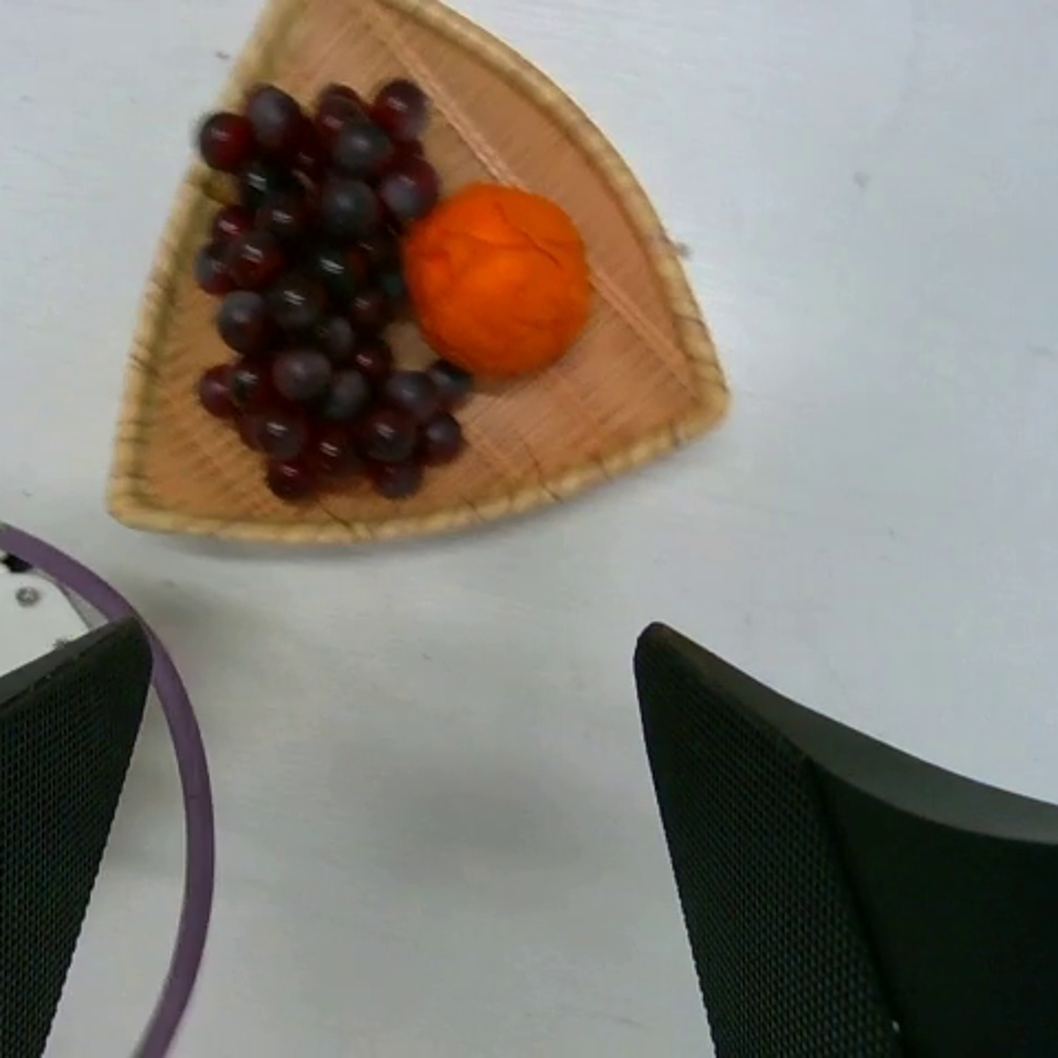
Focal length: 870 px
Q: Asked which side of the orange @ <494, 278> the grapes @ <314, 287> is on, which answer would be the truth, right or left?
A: left
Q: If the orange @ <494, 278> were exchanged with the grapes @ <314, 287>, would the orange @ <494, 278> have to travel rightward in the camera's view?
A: no
